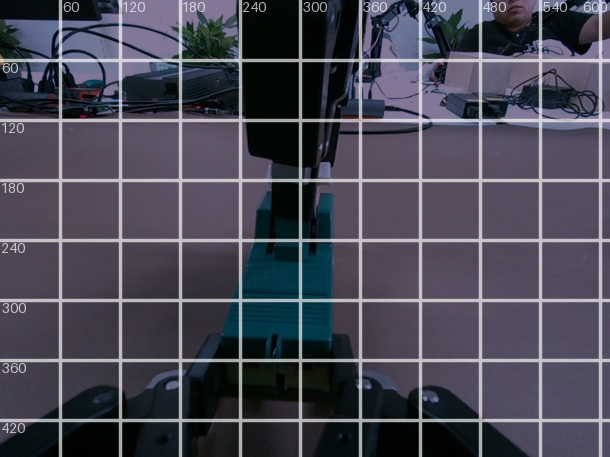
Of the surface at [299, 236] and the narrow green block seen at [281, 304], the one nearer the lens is the narrow green block seen at [281, 304].
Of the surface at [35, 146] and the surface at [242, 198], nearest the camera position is the surface at [242, 198].
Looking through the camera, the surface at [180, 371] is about 0.158 m away.
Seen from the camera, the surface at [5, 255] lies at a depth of 0.243 m.
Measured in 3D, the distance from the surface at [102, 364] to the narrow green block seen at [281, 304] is 0.087 m.
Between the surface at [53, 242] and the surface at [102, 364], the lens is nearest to the surface at [102, 364].
